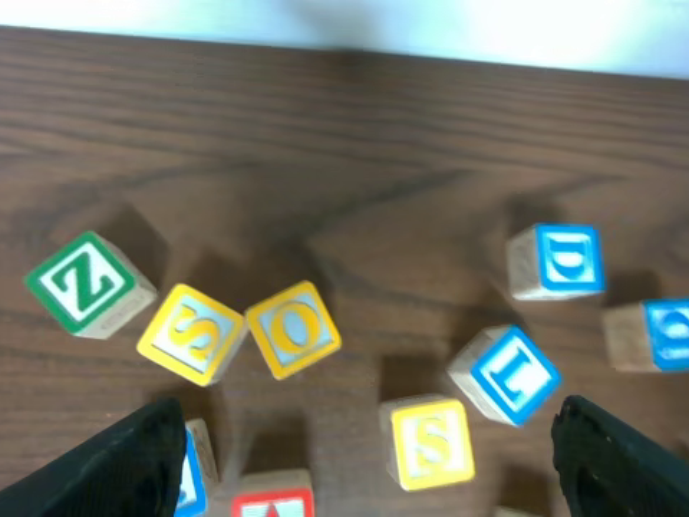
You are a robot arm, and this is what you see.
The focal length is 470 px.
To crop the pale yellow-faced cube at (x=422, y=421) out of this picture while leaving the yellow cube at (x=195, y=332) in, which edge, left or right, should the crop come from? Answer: Right.
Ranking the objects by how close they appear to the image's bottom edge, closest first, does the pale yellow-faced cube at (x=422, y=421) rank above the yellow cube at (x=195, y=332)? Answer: Yes.
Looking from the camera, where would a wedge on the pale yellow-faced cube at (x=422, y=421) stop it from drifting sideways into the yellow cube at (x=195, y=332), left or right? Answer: Left.
